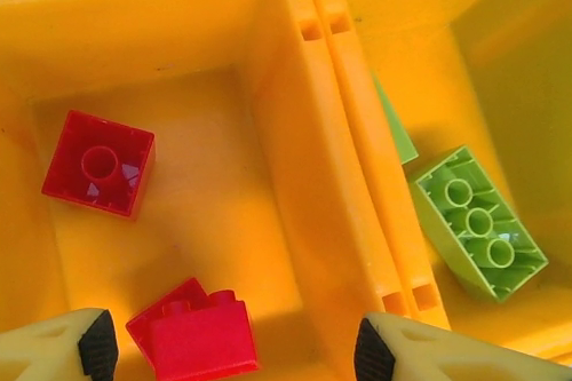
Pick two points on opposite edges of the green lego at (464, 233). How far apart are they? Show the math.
Actual span ≈ 3.7 cm
Edge pixels: (439, 251), (506, 204)
Span in pixels = √((506 - 439)² + (251 - 204)²) = 82 px
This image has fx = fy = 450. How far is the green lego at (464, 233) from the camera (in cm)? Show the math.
Distance = focal length × actual span / span in pixels = 450 × 3.7 / 82 = 20.3 cm
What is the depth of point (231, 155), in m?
0.210
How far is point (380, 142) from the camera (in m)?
0.138
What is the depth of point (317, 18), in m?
0.144
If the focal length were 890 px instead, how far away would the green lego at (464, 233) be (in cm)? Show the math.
Distance = focal length × actual span / span in pixels = 890 × 3.7 / 82 = 40.2 cm
